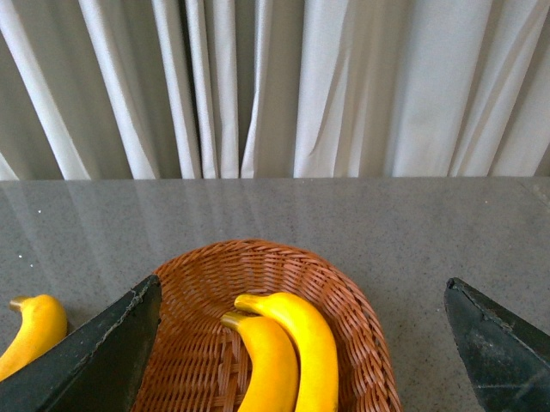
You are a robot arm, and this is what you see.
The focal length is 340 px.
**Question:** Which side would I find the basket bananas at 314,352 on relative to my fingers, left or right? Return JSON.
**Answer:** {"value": "right"}

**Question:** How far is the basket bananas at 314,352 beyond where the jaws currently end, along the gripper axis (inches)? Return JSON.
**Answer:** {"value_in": 4.3}

